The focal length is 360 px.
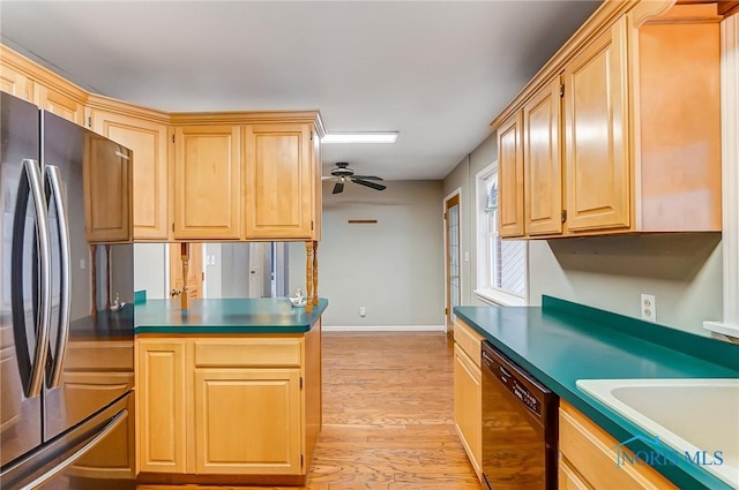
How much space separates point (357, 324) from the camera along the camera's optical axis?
5777mm

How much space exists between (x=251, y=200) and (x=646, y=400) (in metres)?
2.09

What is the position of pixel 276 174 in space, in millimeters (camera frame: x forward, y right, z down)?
(2252, -576, -436)

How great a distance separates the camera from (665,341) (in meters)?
1.48

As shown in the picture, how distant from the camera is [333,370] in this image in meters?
3.91

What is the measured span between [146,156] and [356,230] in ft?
12.3

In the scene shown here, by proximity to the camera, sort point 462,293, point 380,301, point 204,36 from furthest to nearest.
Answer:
point 380,301
point 462,293
point 204,36

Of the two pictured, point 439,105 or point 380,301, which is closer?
point 439,105

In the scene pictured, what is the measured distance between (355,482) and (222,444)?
0.77m

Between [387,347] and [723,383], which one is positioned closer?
[723,383]

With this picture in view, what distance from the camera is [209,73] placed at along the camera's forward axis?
221 cm

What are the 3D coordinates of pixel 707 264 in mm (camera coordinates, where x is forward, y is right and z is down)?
(1297, 1205, 70)

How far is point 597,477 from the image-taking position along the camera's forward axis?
3.20ft

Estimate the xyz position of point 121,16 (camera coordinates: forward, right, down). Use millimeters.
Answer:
(1653, -1127, -1040)

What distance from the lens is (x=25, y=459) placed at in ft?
3.57

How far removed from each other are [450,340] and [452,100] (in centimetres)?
341

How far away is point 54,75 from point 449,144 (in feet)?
10.4

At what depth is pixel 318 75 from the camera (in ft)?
7.39

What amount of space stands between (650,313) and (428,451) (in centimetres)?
156

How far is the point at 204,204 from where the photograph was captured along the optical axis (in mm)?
2268

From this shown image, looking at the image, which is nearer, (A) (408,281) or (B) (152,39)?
(B) (152,39)

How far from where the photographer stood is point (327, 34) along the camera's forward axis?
1801mm

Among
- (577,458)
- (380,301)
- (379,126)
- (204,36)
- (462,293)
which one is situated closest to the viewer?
(577,458)
